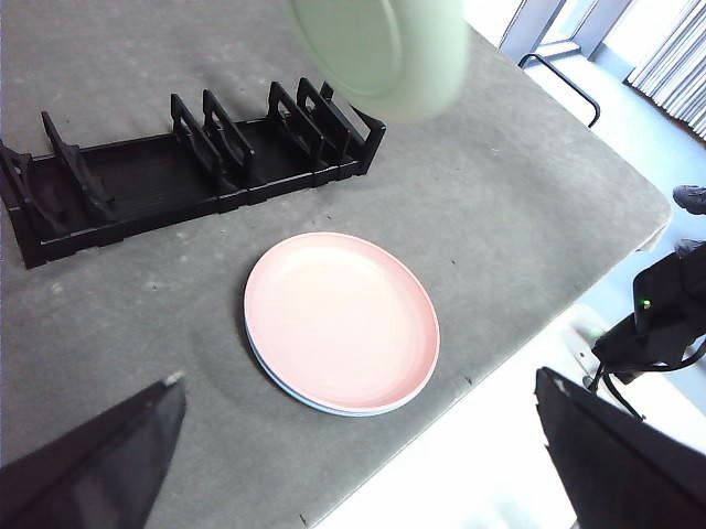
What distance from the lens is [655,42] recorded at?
9.946 ft

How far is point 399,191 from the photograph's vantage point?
0.678m

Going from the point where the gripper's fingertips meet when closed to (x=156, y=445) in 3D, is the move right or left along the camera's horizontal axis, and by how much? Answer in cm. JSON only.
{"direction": "left", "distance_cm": 4.5}

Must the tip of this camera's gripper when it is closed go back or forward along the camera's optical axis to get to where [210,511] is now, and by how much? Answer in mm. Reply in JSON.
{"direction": "forward", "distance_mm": 259}

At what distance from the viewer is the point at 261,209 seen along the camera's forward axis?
579 mm

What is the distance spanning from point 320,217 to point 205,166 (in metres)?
0.142

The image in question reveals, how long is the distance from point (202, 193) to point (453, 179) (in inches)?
14.24

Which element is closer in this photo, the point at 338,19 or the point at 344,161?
the point at 338,19

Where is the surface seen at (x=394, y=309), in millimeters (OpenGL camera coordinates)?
(36, -48, -542)

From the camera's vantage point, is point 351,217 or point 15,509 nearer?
point 15,509

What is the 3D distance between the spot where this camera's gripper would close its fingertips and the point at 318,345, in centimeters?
37.2

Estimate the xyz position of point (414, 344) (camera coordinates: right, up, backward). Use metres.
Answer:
(0.055, -0.082, -0.517)

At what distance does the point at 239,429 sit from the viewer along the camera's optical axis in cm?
42.6

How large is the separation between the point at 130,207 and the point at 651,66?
3.481 meters

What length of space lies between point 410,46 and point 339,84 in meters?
0.093

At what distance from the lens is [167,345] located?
448 millimetres

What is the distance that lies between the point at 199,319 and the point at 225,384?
0.070m

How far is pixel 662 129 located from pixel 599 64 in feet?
2.047

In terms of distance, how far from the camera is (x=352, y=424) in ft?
1.510

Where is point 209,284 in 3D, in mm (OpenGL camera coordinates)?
(-151, -20, -499)

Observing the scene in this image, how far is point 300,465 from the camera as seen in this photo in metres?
0.424

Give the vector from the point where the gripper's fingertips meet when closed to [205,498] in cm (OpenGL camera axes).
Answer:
(-12.0, -15.0, -26.3)

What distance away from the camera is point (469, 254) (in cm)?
64.9

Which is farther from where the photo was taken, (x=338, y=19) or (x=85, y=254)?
(x=85, y=254)

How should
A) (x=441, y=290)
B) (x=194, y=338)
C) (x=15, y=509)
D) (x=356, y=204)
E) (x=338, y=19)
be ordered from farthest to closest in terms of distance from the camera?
1. (x=356, y=204)
2. (x=441, y=290)
3. (x=194, y=338)
4. (x=338, y=19)
5. (x=15, y=509)

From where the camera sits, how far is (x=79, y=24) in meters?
0.667

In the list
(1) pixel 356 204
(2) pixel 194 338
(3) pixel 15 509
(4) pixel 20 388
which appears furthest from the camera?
(1) pixel 356 204
